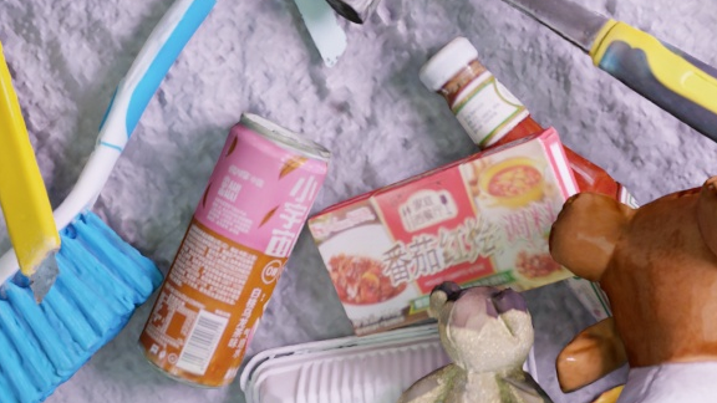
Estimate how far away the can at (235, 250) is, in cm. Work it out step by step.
Edges: (289, 129), (177, 378)
True size ≈ 15.2 cm
Size in pixels = sqrt((289 - 177)^2 + (378 - 129)^2) = 273 px
Focal length ≈ 1140 px
Depth = focal length * true size / size in pixels = 1140 * 15.2 / 273 = 63.5 cm
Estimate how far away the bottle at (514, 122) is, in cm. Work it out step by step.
Edges: (425, 62), (606, 313)
True size ≈ 17.2 cm
Size in pixels = sqrt((606 - 425)^2 + (313 - 62)^2) = 309 px
Depth = focal length * true size / size in pixels = 1140 * 17.2 / 309 = 63.5 cm
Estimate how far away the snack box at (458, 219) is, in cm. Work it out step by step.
Edges: (327, 273), (578, 190)
True size ≈ 14.3 cm
Size in pixels = sqrt((578 - 327)^2 + (273 - 190)^2) = 264 px
Depth = focal length * true size / size in pixels = 1140 * 14.3 / 264 = 61.8 cm
